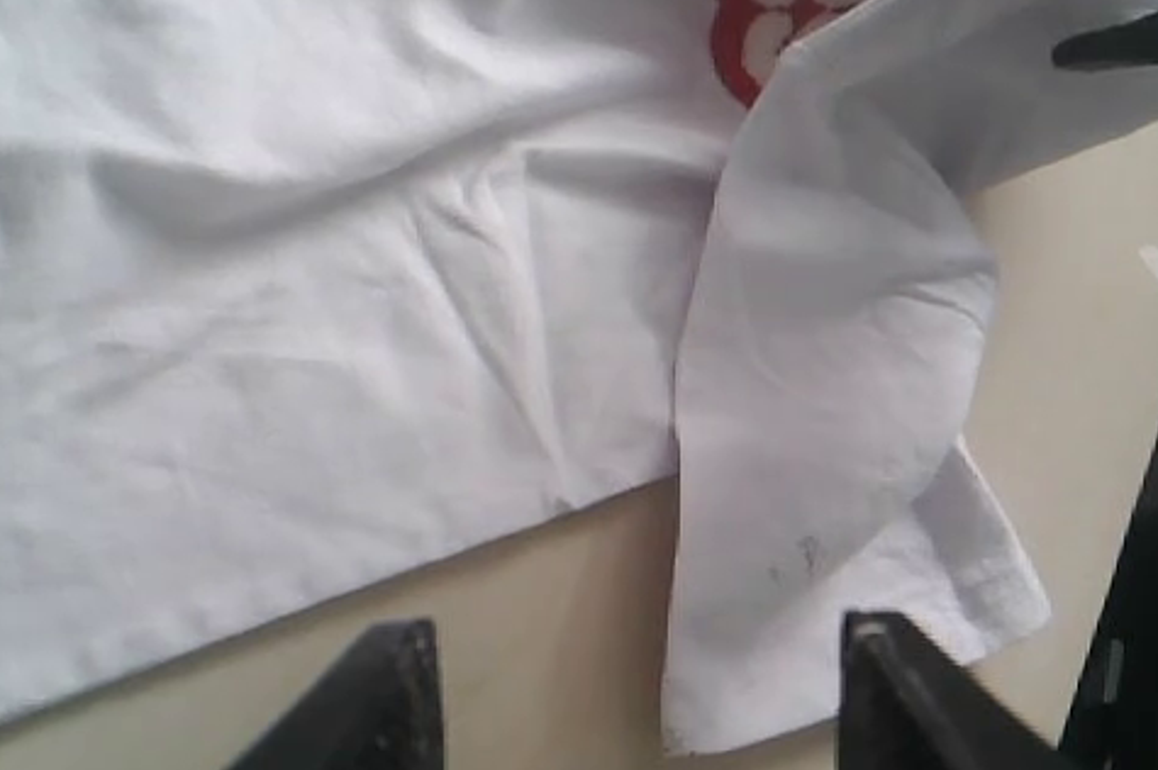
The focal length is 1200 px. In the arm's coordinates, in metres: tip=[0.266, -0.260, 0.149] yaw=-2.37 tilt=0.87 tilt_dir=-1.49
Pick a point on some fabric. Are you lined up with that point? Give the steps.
Fabric: pixel (284, 181)
Going straight down, the gripper lands at: (145, 710)
Gap right in the image ≈ 0.019 m
Gap up in the image ≈ 0.124 m
Image right, in the arm's axes = (cos(yaw), sin(yaw)) = (cos(-2.37), sin(-2.37)) = (-0.717, -0.697)
Image up, in the arm's axes = (-sin(yaw), cos(yaw)) = (0.697, -0.717)
Move = gap right × image right + gap up × image up = 0.019 × (-0.717, -0.697) + 0.124 × (0.697, -0.717) = (0.073, -0.102) m
Goal = tip + move = (0.266, -0.260) + (0.073, -0.102) = (0.339, -0.362) m
Distance to move = √(0.073² + (-0.102)²) = 0.125 m
Lined up (within 0.02 m)? 0.125 ≥ 0.02, so no
